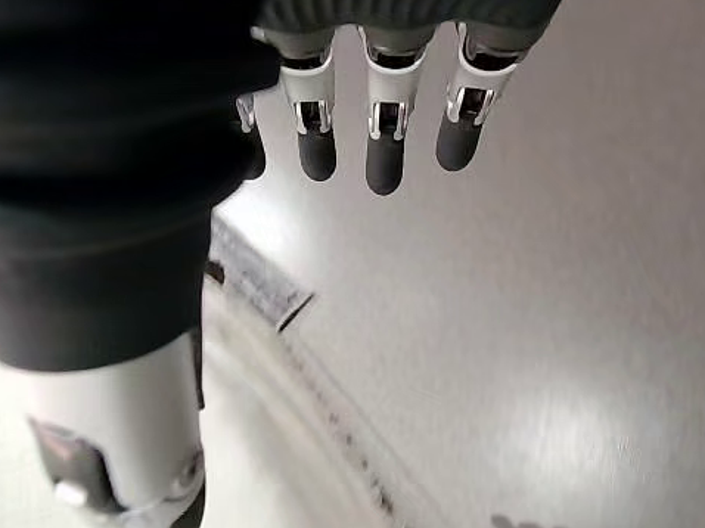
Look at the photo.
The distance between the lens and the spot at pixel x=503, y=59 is 12.3 centimeters.
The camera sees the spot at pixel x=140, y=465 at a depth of 9.6 centimeters.
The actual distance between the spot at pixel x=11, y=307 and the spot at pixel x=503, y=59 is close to 11.9 centimeters.
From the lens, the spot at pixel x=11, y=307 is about 6.2 centimeters away.
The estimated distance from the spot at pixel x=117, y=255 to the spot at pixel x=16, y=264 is 1.2 centimeters.
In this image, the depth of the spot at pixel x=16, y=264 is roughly 5.7 centimeters.
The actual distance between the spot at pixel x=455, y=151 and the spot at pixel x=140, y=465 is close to 14.1 centimeters.
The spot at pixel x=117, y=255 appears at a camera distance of 6.3 centimeters.
